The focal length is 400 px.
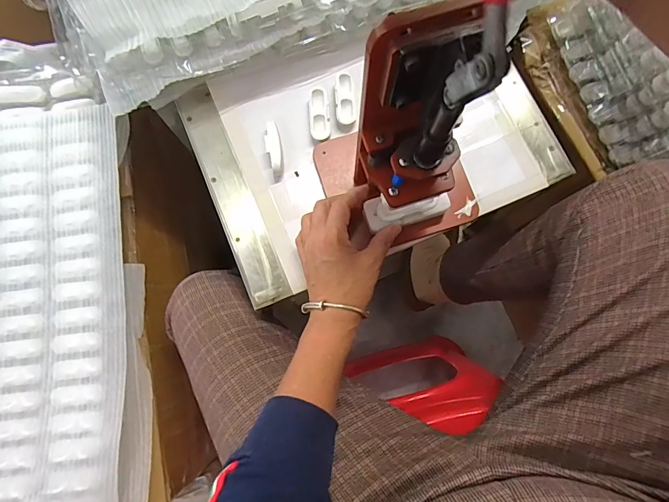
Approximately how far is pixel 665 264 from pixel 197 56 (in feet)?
1.677

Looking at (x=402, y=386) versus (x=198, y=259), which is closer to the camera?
(x=198, y=259)

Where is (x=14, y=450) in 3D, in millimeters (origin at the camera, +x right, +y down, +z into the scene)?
(-366, 228, 462)

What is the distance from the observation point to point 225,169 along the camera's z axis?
18.76 inches

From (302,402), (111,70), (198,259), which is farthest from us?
(198,259)

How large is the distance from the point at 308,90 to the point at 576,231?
0.341 metres

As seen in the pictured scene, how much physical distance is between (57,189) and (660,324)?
68.6 cm

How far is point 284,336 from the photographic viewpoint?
46.5cm

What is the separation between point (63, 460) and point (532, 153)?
643mm

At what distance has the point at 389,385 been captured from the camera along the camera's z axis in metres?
0.927

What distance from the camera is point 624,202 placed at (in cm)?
40.5

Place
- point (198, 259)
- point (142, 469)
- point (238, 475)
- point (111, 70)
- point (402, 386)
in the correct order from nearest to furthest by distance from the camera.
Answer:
point (238, 475) < point (111, 70) < point (142, 469) < point (198, 259) < point (402, 386)

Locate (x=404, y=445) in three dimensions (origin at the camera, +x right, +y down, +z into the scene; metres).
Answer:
(0.067, 0.186, 0.387)

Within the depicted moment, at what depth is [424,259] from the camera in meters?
0.702

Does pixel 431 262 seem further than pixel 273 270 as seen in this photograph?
Yes

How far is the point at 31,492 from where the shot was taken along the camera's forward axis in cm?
44.1

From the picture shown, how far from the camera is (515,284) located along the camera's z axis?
544mm

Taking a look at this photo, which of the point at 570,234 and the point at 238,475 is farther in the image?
the point at 570,234

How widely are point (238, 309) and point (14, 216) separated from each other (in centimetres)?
32.4

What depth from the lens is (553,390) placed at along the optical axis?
384 millimetres

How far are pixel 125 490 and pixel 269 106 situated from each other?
1.544 ft

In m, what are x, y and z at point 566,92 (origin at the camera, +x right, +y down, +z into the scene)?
(0.312, -0.213, 0.544)

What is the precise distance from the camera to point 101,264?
503 millimetres
